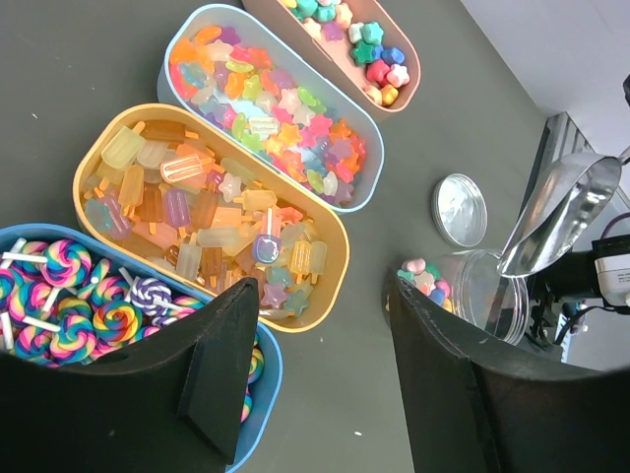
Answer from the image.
the yellow tray at pixel (331, 231) left/right from fingers ... right 0.3 inches
measured fingertip distance to the pink tray at pixel (329, 56) ... 10.0 inches
the yellow tray at pixel (331, 231) camera distance ... 12.5 inches
